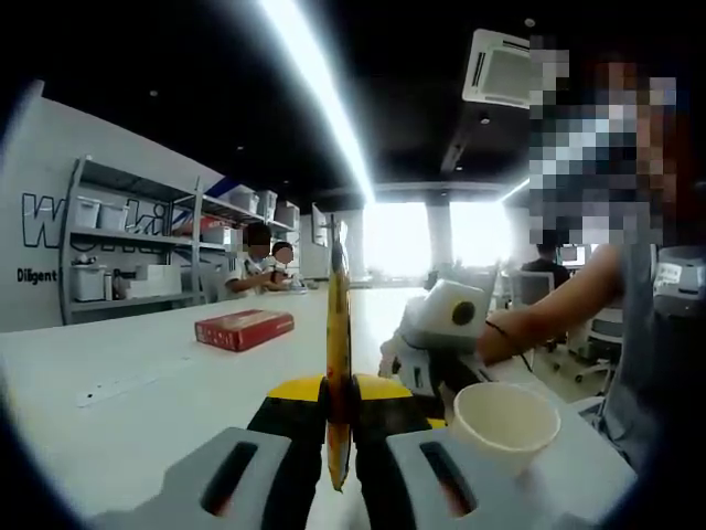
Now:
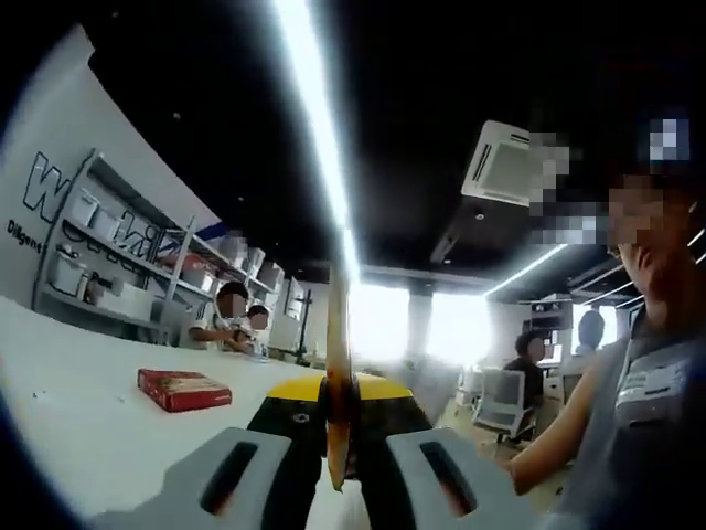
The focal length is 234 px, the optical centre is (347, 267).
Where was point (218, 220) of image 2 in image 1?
[224, 176]
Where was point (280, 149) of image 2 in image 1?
[270, 90]
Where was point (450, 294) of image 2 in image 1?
[466, 201]
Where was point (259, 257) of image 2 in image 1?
[272, 199]
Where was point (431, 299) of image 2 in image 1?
[449, 208]
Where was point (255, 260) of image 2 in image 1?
[268, 202]
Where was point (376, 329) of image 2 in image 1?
[401, 245]
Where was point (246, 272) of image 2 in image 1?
[262, 216]
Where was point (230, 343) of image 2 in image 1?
[267, 286]
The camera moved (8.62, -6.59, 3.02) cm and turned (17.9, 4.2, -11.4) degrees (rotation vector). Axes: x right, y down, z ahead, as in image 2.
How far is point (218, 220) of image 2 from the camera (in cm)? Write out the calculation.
Match in image 1: (224, 176)
Lens distortion: too large to triangulate
Estimated depth: about 368.5 cm
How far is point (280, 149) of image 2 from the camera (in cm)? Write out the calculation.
Match in image 1: (270, 90)
Lens distortion: too large to triangulate
Estimated depth: about 220.1 cm
